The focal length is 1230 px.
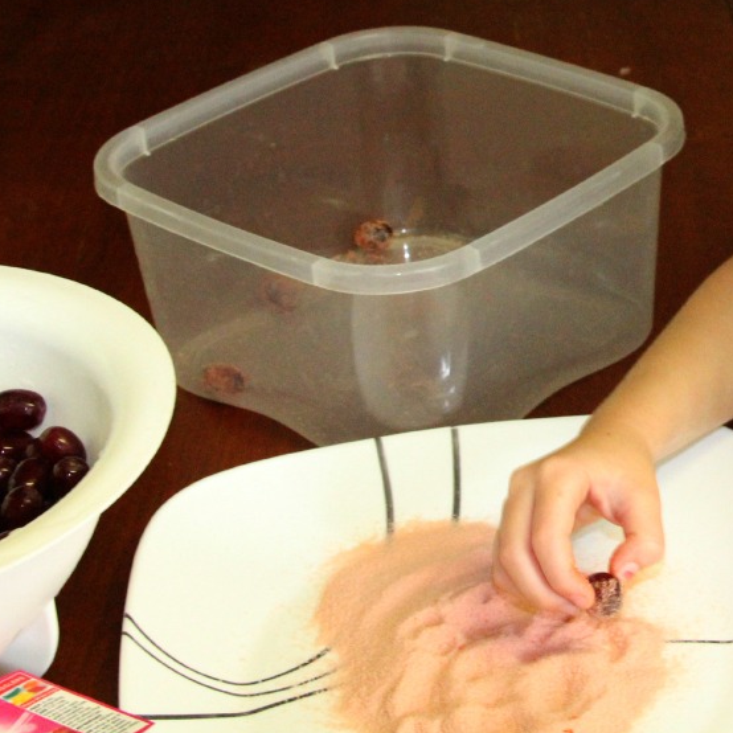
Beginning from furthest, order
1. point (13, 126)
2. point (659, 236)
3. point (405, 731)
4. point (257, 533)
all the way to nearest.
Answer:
point (13, 126) → point (659, 236) → point (257, 533) → point (405, 731)

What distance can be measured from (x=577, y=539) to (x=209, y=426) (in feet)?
0.85

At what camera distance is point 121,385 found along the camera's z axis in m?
0.59

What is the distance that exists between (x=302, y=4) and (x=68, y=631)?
82 centimetres

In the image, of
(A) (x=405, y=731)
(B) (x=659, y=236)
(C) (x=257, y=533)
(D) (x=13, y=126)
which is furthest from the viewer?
(D) (x=13, y=126)

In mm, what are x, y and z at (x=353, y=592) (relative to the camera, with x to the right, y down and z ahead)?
(-7, 121, 659)

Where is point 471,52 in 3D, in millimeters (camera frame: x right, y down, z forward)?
(83, -249, 969)

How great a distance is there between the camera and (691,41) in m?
1.14

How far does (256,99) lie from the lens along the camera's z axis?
37.5 inches

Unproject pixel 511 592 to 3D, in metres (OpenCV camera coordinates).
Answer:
(0.07, 0.11, 0.62)

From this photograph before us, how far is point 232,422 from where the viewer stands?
807mm

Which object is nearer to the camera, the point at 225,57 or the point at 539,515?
the point at 539,515

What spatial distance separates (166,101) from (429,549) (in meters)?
0.62

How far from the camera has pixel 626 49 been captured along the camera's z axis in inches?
45.0

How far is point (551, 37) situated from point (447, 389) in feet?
1.75

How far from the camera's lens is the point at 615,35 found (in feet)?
3.83

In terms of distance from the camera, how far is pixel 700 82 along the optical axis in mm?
1081

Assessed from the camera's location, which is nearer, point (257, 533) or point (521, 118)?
point (257, 533)

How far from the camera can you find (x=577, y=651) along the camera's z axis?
1.96ft

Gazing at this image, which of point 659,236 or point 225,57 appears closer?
point 659,236

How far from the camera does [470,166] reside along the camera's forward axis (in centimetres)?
100

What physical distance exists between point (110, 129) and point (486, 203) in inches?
14.4

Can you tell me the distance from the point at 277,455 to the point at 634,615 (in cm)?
25
